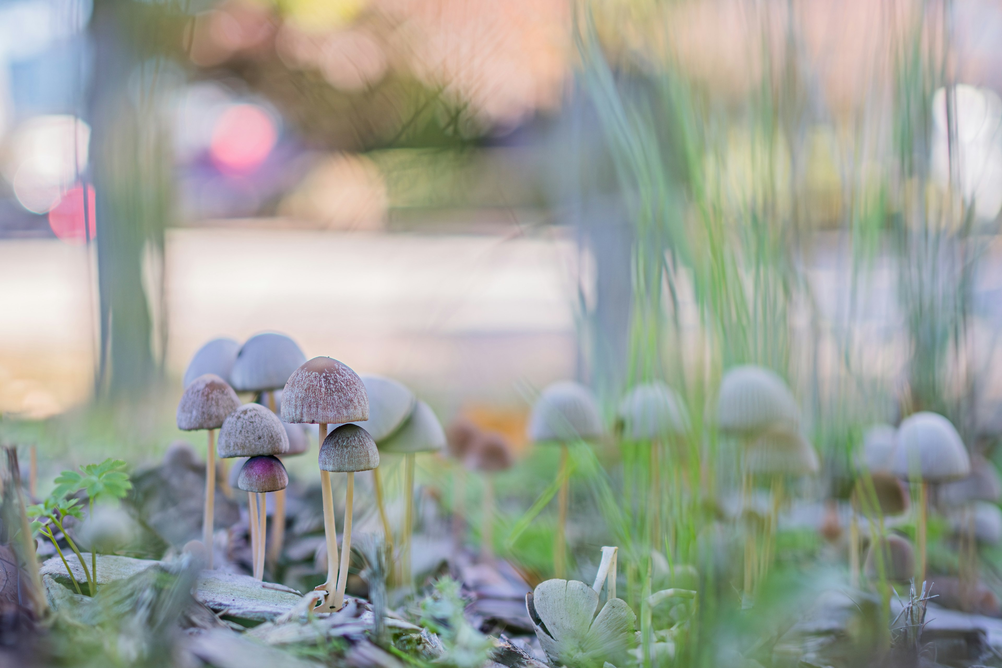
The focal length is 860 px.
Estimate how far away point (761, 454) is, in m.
0.395
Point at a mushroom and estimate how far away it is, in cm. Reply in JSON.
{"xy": [326, 408], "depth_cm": 26.9}
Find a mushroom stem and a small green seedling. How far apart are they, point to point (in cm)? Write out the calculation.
Mushroom stem: pixel (345, 544), depth: about 29.2 cm
Small green seedling: pixel (64, 507), depth: about 28.1 cm
Offset in the image plane: about 9.1 cm
Depth offset = 29.2 - 28.1 = 1.1 cm
Straight-line distance = sqrt(offset in the image plane^2 + depth offset^2) = sqrt(9.1^2 + 1.1^2) = 9.2 cm
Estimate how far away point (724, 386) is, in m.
0.366
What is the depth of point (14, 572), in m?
0.263
